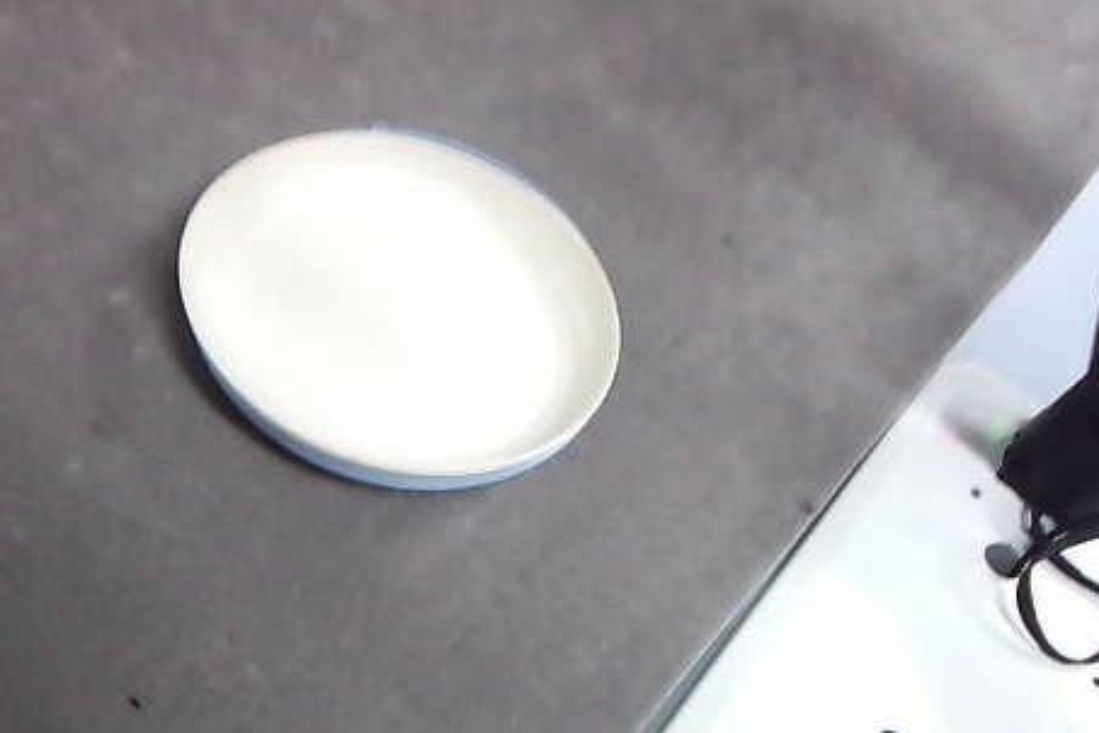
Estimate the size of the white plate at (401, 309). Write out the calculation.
Physical size ≈ 20.0 cm
Opposite edges: (188, 308), (615, 308)
Apparent size = 615 - 188 = 427 px
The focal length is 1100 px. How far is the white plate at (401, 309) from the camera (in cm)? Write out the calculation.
Distance = focal length · physical size / apparent size = 1100 · 20.0 / 427 = 51.5 cm
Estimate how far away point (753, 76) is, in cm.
67.7
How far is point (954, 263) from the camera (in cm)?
64.0
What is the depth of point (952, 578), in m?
0.53
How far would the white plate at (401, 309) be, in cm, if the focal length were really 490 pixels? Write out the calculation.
Distance = focal length · physical size / apparent size = 490 · 20.0 / 427 = 23.0 cm
